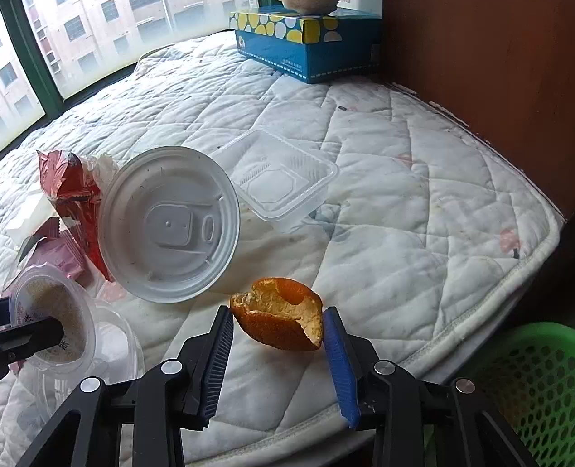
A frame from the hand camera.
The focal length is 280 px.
distance from camera to point (x=281, y=456):
0.10 meters
true distance point (x=281, y=456) to point (x=379, y=390):
0.08 meters
depth of point (x=168, y=173):
0.17 meters
